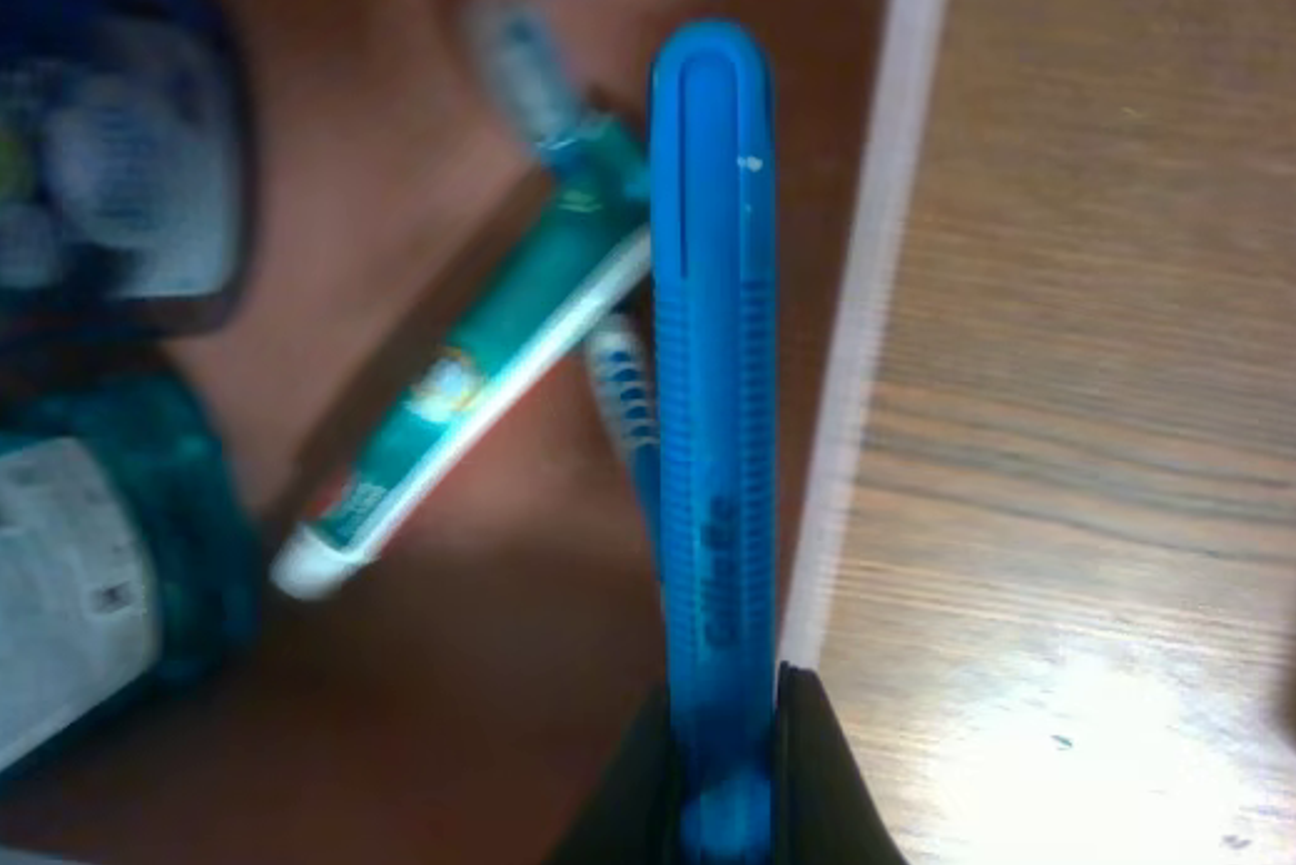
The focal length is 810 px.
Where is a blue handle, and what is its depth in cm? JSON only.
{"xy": [714, 230], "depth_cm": 6.8}
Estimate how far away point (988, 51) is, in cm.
18.5
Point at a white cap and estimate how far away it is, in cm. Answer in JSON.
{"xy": [310, 572], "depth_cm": 20.9}
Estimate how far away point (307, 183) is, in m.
0.206
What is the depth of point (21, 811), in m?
0.172
